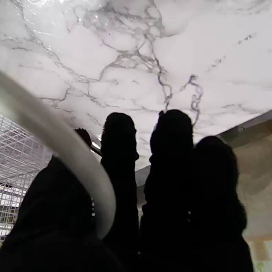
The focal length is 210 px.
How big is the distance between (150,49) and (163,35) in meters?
0.02

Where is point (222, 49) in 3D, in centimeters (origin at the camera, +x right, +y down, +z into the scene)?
(8.7, -8.9, 22.6)

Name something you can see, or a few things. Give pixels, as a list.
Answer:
- cord [27,113]

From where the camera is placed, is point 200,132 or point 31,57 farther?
point 200,132

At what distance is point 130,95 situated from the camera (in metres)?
0.27

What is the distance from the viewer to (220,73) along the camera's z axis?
25.5cm

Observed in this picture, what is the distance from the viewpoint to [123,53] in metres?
0.22

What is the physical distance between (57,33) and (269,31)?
0.661 feet

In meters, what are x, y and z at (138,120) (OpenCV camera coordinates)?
(0.003, -0.024, 0.325)

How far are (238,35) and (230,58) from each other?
0.087ft

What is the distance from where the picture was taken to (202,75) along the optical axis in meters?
0.26

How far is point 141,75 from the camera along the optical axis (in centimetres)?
24.7

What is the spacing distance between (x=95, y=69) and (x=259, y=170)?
0.49 meters

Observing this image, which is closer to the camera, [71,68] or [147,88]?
[71,68]

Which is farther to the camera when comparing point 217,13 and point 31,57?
point 31,57

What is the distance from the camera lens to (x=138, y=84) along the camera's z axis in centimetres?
25.9

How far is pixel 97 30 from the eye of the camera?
7.67 inches

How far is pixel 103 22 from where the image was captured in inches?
7.41
